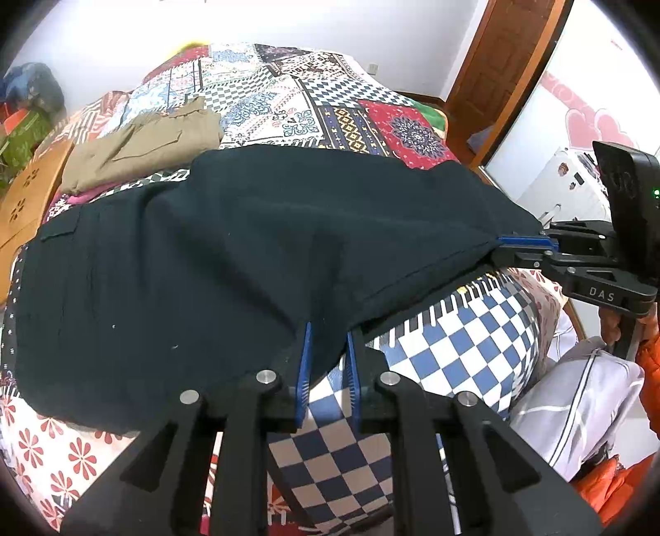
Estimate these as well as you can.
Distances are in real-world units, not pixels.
From the point at [295, 287], how far is the point at [169, 286]? Roughly is fine.

9 centimetres or so.

So which is further, the point at [295, 287] or the point at [328, 57]?

Looks like the point at [328, 57].

Quick one: depth of the point at [286, 137]? Roughly is fine.

Somewhere near 32 centimetres.

If I'm looking through this camera, how far away is the point at [444, 298]? Roughly is fine.

15 centimetres from the camera.

What's the distance from my viewpoint to the point at [386, 419]? Roughly is fine.

Roughly 6 centimetres.

Can you estimate how far the point at [450, 345] is from the point at [286, 137]? Roughly is fine.

Somewhere around 32 centimetres.

How far does the point at [169, 286] lie from the point of view of this shot? Roughly is fine.

That's 15 centimetres.

Tell me the distance between the camera and the point at [450, 345]. Roughly is fine.

Looks like 13 centimetres.

